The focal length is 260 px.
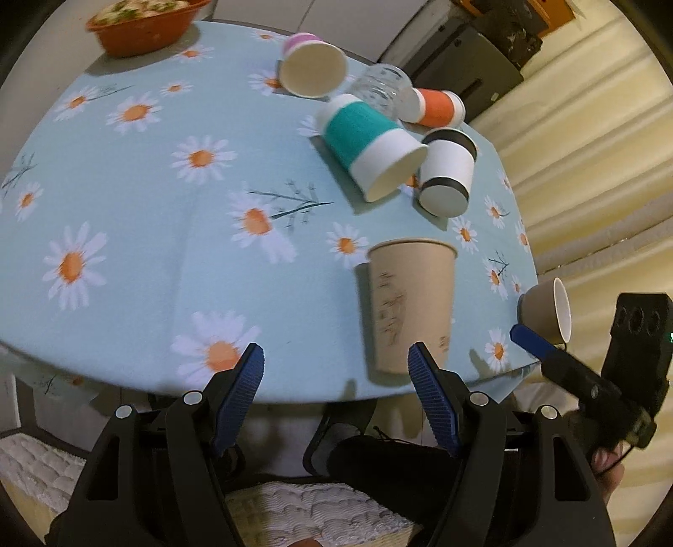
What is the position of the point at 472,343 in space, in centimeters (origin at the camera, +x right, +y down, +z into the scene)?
(14.9, 6.8, 25.5)

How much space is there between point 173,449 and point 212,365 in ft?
0.328

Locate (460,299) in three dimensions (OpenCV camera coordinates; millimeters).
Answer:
(135, 19, 263)

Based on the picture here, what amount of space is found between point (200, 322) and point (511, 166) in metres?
1.227

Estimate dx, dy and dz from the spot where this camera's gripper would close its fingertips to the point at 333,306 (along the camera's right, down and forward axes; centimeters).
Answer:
(-0.3, -1.6, 6.2)

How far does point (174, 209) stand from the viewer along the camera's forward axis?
0.155 meters

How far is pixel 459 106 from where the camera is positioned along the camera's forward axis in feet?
0.971

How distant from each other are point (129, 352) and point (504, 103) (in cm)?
143.9

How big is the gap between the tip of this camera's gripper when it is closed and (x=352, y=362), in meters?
0.063

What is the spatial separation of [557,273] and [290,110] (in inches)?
38.13

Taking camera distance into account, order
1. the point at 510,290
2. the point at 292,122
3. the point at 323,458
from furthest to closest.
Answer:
the point at 323,458 > the point at 510,290 > the point at 292,122

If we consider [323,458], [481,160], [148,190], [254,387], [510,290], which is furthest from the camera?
[323,458]

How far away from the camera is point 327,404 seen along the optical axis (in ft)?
1.899

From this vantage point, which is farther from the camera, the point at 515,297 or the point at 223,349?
the point at 515,297

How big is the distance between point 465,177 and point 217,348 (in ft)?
0.898

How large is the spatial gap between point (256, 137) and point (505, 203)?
449 mm

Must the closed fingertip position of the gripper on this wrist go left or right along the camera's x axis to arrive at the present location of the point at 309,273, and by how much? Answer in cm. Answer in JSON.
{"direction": "left", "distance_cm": 2.0}

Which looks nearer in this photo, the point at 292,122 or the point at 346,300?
the point at 346,300

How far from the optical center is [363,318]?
201 mm

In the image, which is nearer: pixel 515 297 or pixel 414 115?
pixel 414 115

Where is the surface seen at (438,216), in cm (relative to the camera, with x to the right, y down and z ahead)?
(11.9, -7.7, 28.5)

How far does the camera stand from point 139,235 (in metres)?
0.139

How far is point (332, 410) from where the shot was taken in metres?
0.553

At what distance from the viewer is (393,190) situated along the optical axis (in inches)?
9.67

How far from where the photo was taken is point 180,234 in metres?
0.154

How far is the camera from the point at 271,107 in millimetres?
219

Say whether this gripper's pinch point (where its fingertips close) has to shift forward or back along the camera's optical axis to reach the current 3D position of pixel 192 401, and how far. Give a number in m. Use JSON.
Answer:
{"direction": "back", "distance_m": 0.061}
